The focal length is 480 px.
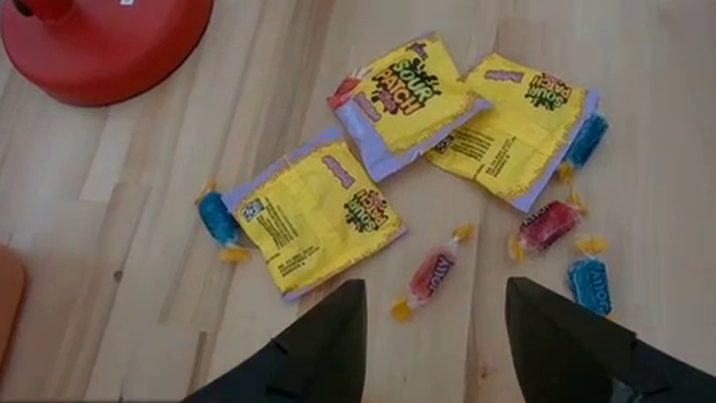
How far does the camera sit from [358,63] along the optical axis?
1.012 ft

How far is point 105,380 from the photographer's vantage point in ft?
0.887

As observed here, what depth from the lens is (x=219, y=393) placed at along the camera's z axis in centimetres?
6.0

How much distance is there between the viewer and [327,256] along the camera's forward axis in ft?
0.856

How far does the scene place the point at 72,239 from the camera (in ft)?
1.006

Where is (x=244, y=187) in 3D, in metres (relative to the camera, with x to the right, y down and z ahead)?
(-0.065, -0.008, 0.282)

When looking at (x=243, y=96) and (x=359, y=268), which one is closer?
(x=359, y=268)

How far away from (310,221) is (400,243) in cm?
5.1

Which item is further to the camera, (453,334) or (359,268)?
(359,268)

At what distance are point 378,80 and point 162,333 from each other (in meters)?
0.192

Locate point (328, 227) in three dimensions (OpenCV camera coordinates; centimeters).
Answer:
(-1.6, 1.4, 26.4)

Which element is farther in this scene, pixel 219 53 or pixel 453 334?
pixel 219 53

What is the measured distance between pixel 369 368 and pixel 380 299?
0.118 ft

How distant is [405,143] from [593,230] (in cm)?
11.1

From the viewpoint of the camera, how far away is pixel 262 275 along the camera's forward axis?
27.3 cm

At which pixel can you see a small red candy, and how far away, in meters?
(428,272), 0.240 meters

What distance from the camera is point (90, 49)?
1.058ft

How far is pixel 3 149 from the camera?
1.126ft
